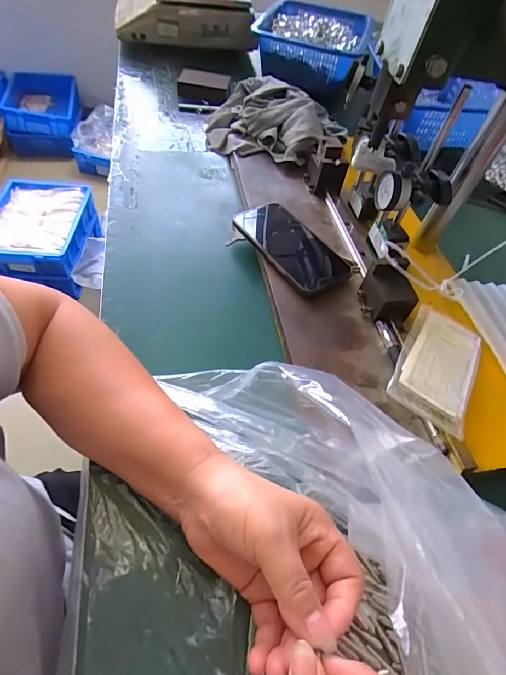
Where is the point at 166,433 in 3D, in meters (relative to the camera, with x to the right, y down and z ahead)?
(-0.061, 0.068, 0.272)

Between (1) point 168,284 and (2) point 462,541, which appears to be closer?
(2) point 462,541

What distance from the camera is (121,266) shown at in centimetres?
47.7

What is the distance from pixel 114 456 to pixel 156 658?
131mm

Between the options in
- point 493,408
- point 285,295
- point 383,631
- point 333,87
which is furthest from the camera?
point 333,87

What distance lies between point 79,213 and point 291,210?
1134 mm

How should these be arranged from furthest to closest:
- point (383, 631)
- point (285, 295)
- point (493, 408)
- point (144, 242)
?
point (144, 242) → point (285, 295) → point (493, 408) → point (383, 631)

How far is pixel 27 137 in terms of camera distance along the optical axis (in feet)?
6.65

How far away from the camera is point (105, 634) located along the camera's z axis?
248 mm

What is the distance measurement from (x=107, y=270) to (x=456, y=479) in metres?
0.42

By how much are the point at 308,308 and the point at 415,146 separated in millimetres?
266

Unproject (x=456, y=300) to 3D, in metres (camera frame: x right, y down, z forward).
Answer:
(0.236, -0.043, 0.443)

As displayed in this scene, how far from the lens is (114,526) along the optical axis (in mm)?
284

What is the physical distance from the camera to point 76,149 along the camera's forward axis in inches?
76.31

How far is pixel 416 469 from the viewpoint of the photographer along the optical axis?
28.7 cm

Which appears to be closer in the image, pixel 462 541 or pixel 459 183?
pixel 462 541

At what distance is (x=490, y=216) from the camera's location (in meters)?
0.64

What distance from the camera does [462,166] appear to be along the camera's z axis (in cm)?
43.2

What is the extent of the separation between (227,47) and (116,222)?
2.317 ft

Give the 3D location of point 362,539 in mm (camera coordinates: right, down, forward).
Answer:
(86, 160, 302)

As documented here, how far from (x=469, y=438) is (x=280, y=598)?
23.1 centimetres

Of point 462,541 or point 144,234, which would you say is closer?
point 462,541

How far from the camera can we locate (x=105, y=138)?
1884 millimetres
